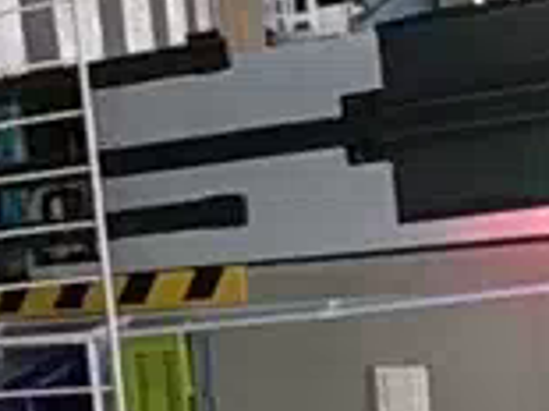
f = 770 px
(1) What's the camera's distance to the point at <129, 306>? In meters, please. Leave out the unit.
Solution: 2.080
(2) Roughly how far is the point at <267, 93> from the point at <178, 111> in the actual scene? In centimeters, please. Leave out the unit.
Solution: 24.0
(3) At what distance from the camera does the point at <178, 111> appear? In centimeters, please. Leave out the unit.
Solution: 209.7
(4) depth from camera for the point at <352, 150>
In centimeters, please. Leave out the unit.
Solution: 125.9
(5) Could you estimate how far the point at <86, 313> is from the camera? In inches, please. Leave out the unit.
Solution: 84.0
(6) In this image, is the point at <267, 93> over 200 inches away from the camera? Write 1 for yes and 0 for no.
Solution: 0
